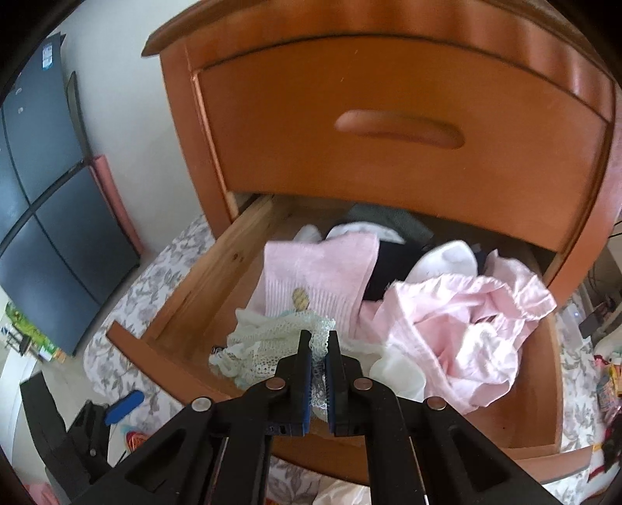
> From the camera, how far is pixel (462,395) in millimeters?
Approx. 126 mm
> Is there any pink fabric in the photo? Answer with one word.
Yes
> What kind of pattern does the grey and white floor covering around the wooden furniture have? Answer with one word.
Floral
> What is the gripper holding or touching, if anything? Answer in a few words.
Pale, lacy fabric
